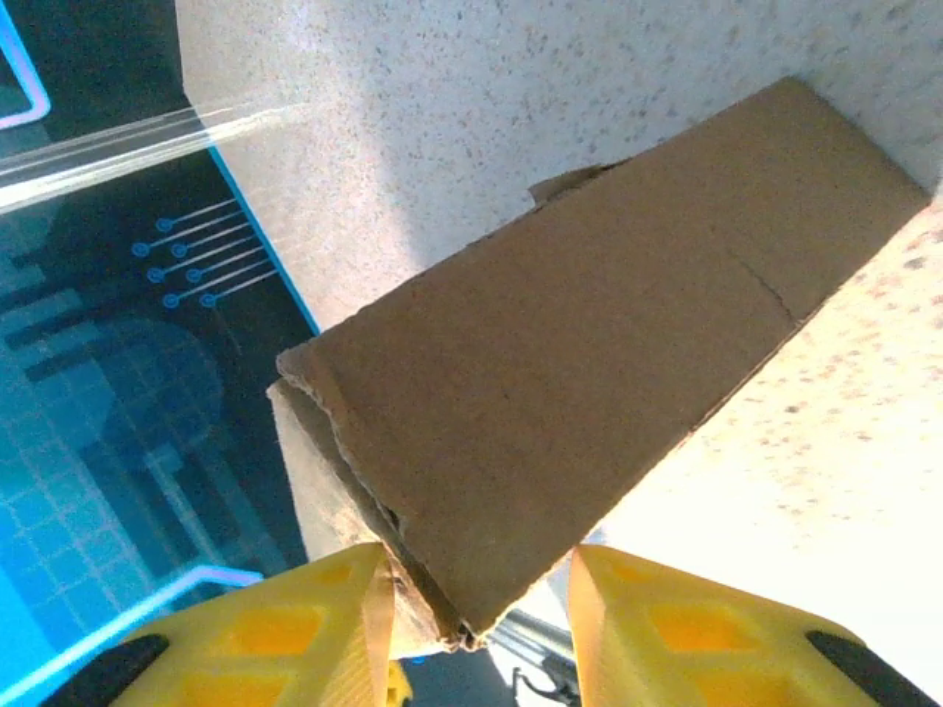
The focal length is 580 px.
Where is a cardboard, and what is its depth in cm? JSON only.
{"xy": [509, 391], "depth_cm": 9.5}
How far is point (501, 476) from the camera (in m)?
0.089
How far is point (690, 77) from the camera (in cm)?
18.3
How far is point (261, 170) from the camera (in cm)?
59.2
